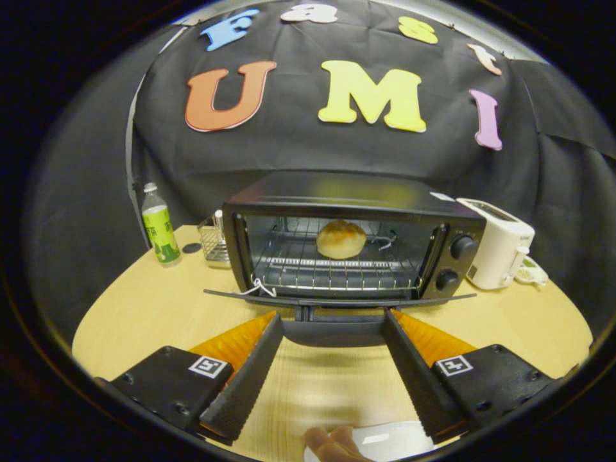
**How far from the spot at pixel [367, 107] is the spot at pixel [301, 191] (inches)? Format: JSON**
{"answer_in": 19.4}

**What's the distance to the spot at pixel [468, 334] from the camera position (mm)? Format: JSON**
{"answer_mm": 211}

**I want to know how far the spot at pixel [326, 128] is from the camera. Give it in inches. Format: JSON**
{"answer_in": 21.3}

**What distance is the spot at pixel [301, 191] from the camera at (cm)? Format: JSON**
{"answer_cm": 25.6}

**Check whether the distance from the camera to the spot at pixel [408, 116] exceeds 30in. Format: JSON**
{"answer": false}

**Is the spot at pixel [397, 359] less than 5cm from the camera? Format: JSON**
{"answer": false}

